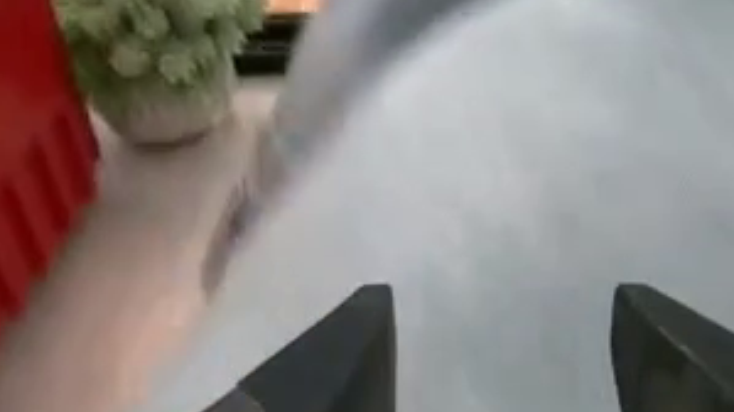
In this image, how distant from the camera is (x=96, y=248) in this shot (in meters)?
0.480

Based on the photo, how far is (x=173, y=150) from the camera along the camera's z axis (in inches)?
21.91

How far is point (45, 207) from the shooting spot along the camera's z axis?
438 millimetres

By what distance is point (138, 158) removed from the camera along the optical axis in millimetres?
551

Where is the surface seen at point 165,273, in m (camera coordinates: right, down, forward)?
(-0.113, 0.038, 0.463)

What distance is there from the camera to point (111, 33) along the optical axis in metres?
0.456

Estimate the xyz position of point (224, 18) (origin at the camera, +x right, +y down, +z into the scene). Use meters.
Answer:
(-0.085, -0.114, 0.486)

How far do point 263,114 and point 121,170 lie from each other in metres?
0.108

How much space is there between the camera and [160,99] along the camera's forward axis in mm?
498

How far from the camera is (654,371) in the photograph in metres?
0.087

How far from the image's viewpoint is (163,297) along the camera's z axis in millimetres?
447

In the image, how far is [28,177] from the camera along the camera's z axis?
41.9cm

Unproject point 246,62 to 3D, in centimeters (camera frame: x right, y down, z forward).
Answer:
(-9.2, -11.2, 62.4)
